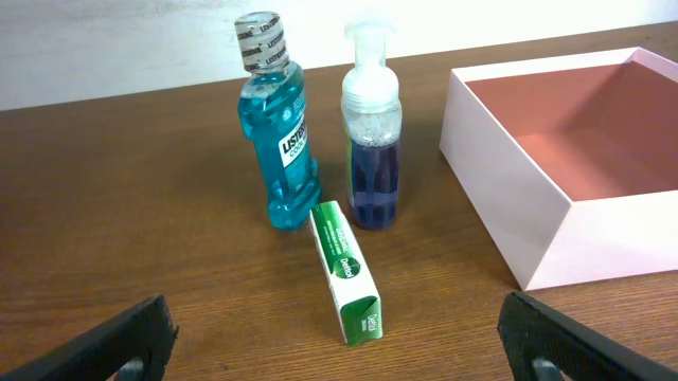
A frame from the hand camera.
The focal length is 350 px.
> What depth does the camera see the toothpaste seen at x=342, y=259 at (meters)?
approximately 0.221 meters
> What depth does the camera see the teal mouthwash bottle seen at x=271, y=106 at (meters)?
approximately 0.236 meters
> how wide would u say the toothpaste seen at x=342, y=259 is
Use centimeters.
approximately 2.5 centimeters
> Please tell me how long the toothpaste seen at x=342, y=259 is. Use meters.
approximately 0.100 meters
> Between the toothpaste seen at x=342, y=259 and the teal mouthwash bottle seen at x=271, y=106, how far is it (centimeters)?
approximately 11.4 centimeters
